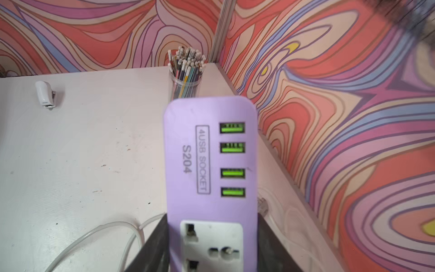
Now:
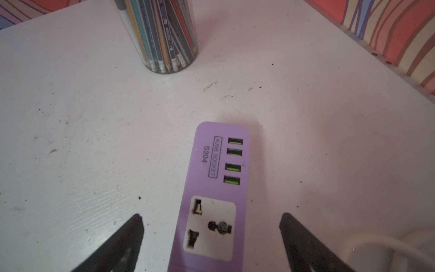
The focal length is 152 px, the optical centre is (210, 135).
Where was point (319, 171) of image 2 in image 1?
hidden
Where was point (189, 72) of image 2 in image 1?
hidden
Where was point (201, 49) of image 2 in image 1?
hidden
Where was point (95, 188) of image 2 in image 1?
[152, 167]
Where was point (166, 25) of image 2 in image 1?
hidden
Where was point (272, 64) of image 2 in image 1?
hidden
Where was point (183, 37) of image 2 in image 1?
hidden
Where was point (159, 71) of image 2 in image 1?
hidden
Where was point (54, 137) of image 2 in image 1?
[127, 143]
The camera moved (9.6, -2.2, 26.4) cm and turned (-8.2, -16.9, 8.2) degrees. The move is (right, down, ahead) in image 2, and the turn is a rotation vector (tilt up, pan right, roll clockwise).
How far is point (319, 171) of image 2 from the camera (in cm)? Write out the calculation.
Match in image 1: hidden, so can't triangulate
Estimated depth ~ 14.5 cm
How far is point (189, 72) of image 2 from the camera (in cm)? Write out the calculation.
Match in image 1: hidden, so can't triangulate
Estimated depth ~ 20.6 cm
